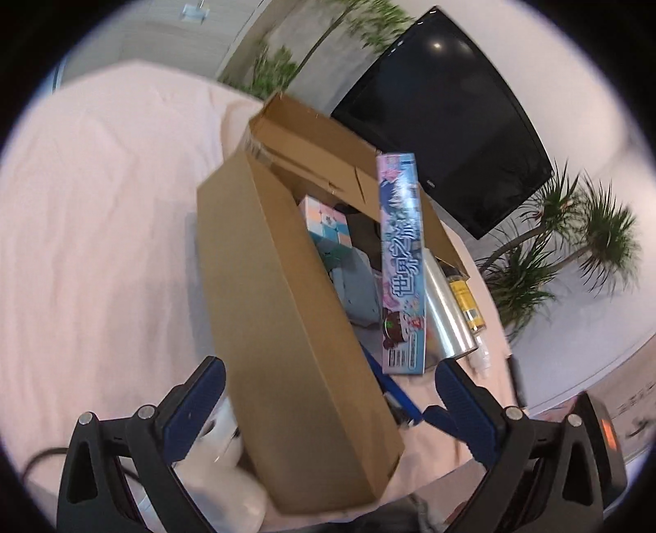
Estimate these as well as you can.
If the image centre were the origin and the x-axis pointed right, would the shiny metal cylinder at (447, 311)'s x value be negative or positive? positive
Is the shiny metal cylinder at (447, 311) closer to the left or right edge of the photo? right
